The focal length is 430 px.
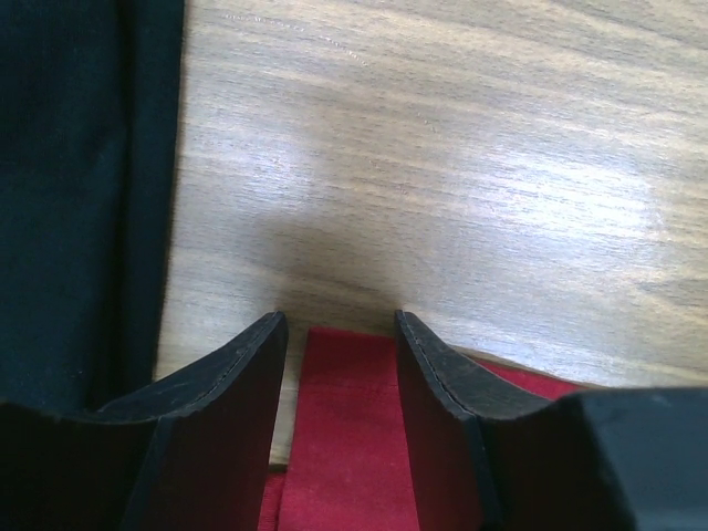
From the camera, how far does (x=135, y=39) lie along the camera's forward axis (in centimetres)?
11.8

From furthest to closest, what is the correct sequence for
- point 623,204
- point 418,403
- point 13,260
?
1. point 623,204
2. point 13,260
3. point 418,403

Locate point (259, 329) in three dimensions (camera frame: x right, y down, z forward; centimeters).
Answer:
(-2.8, 1.6, 12.3)

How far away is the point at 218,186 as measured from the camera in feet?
0.458

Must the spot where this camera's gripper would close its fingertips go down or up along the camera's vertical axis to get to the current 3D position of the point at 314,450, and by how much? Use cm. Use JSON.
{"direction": "down", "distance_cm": 5.1}

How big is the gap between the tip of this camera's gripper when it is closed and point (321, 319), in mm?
7

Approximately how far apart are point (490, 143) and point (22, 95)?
13.3cm

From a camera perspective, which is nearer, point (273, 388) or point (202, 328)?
point (273, 388)

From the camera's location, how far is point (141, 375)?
0.150 metres

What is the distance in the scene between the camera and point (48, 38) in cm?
10.8

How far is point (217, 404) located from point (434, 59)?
0.377 feet

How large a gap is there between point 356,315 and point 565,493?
11.5 centimetres

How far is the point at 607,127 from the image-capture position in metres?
0.138

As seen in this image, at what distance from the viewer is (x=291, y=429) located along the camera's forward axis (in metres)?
0.163

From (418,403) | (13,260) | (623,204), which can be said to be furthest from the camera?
(623,204)

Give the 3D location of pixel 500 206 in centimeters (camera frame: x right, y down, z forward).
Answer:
(4.8, -2.2, 14.4)

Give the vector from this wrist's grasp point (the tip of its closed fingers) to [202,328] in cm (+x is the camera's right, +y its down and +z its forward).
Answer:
(-4.8, 0.4, 0.2)

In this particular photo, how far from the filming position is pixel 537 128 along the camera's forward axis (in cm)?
13.8

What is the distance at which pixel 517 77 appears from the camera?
13.4 centimetres

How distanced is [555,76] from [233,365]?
12.7 cm

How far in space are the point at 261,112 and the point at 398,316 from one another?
7.7cm

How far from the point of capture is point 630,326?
0.156 m

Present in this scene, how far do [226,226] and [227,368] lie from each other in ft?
0.208

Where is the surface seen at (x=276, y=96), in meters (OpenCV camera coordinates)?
(-0.025, -0.054, 0.133)

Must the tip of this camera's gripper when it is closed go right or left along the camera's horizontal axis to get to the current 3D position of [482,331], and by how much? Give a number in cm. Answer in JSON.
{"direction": "right", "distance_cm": 5.1}

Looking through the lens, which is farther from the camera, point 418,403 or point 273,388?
point 273,388

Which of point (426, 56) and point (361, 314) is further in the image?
point (361, 314)
